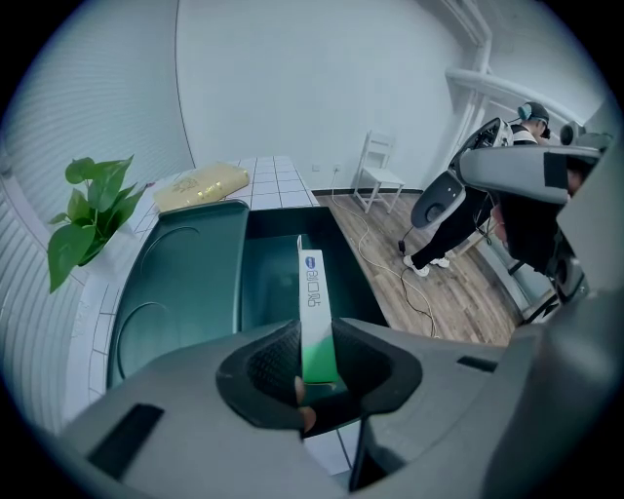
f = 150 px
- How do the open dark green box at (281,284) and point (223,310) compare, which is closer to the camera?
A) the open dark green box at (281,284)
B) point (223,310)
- B
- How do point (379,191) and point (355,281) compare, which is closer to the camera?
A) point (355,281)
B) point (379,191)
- A
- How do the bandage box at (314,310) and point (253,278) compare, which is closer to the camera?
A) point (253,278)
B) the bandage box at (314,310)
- B
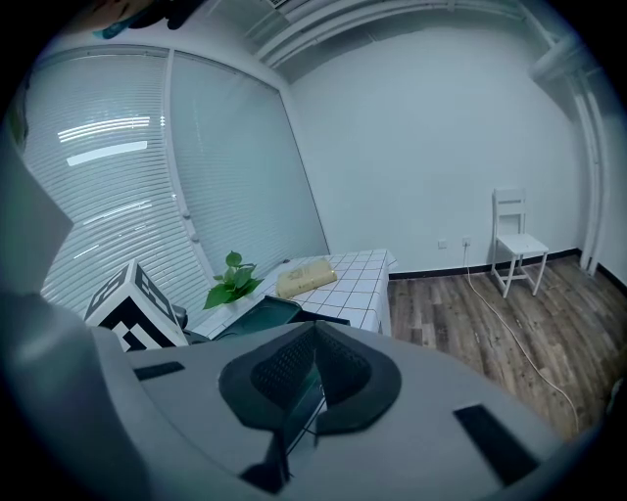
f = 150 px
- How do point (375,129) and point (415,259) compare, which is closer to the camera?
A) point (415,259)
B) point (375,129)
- B
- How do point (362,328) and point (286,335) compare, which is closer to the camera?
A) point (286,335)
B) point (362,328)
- A
